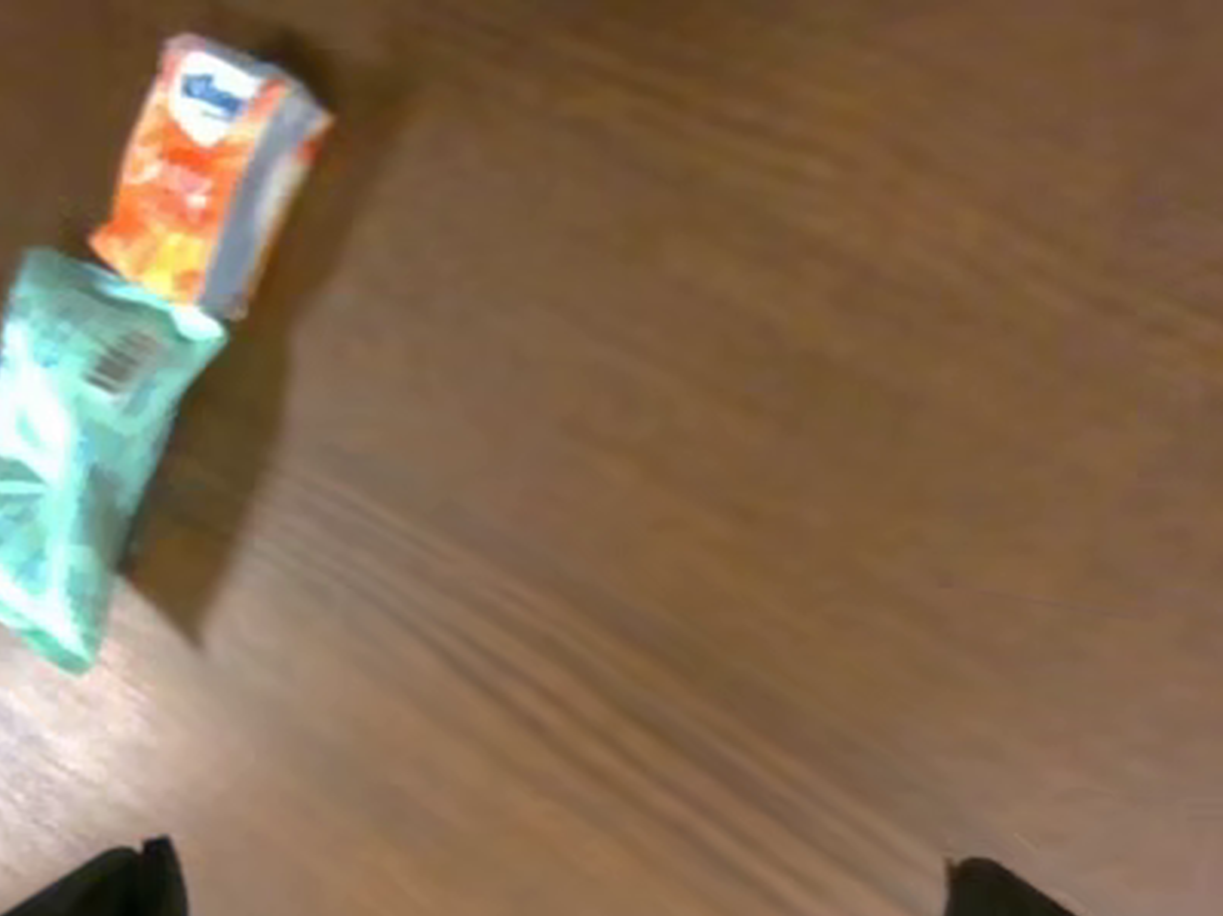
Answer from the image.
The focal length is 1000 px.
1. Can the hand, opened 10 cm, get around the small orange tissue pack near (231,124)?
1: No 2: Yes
2
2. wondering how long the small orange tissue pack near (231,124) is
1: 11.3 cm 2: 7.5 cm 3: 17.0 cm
2
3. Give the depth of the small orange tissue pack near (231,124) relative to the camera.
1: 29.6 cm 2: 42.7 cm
1
